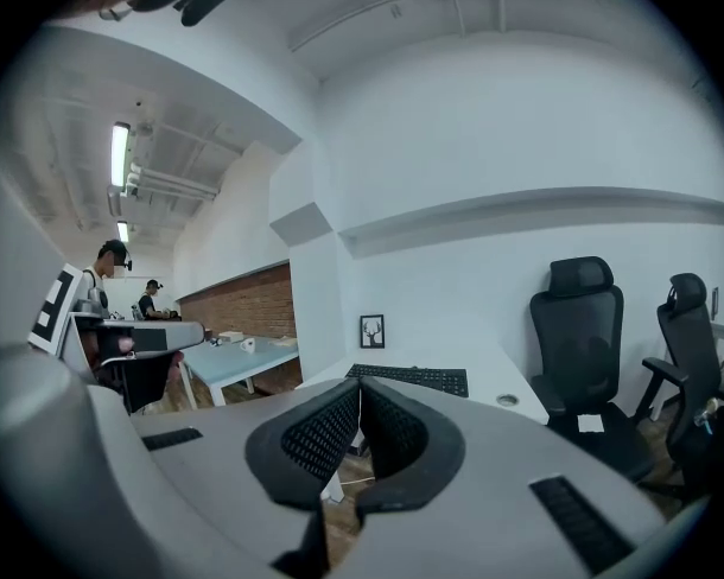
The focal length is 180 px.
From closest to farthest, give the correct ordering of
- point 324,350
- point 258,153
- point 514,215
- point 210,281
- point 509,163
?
1. point 509,163
2. point 514,215
3. point 324,350
4. point 258,153
5. point 210,281

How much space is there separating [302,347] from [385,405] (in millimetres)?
1178

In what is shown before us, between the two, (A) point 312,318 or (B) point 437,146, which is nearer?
(B) point 437,146

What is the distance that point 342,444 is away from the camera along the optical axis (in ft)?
0.27

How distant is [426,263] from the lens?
946 millimetres

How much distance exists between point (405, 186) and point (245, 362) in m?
1.37

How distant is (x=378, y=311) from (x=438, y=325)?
0.36 m

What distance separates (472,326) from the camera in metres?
0.83

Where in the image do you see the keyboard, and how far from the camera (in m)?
(414, 376), 0.571 m

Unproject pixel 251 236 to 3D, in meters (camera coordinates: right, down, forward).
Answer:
(-1.058, -0.502, 1.517)

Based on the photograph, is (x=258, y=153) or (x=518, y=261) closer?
(x=518, y=261)

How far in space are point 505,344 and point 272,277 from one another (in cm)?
180.3

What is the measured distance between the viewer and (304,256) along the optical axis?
111.1cm

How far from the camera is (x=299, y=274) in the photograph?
1.13 meters

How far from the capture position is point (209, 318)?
243.7cm

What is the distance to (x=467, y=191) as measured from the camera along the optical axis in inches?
27.35

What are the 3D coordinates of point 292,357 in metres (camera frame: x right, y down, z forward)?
(-0.489, 0.482, 1.176)

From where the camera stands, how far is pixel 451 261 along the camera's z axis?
0.88m
